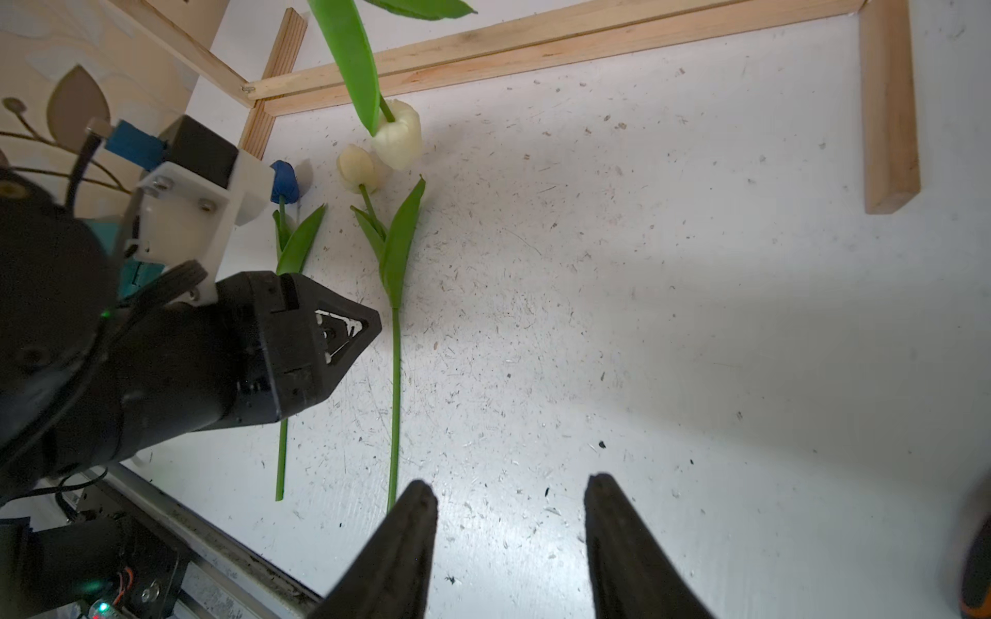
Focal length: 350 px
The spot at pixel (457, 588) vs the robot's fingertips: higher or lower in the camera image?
lower
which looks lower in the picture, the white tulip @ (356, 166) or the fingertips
the fingertips
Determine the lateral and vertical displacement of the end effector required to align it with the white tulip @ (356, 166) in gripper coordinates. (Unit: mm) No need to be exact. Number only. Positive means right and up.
[-145, 49]
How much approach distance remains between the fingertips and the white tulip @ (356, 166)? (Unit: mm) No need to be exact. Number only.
290
